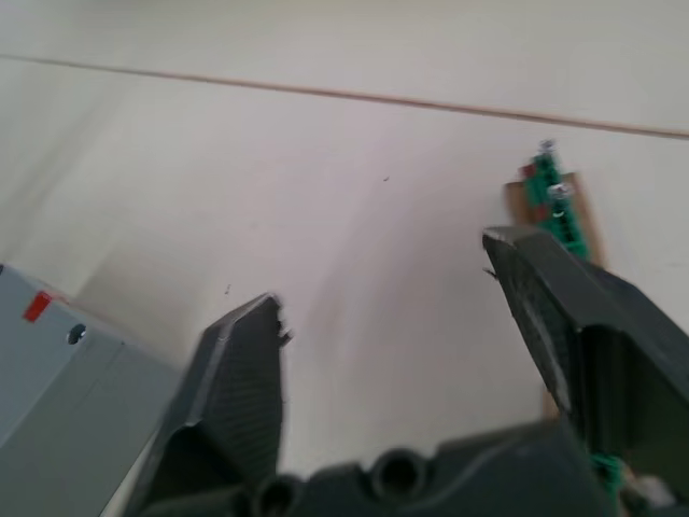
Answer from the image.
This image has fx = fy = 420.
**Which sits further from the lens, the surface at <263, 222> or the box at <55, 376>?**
The surface at <263, 222>.

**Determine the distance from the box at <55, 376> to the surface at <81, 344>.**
Around 1.1 cm.

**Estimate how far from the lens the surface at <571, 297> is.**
Around 6.5 cm.

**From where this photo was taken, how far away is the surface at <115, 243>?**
Around 21.5 cm.

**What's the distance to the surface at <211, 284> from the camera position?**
Around 17.3 cm.

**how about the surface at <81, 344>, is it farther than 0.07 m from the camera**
Yes.

